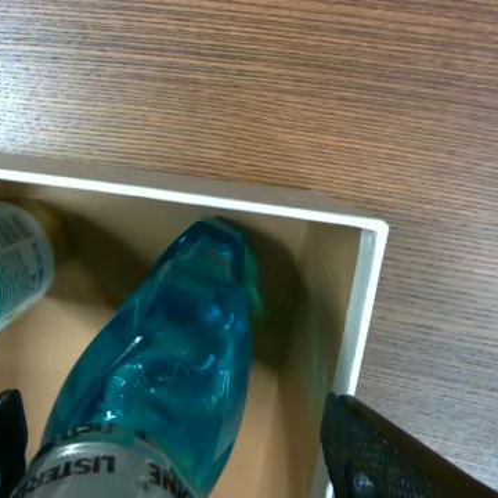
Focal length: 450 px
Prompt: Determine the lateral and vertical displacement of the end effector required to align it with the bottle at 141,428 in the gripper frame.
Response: 0.4 inches left / 0.1 inches down.

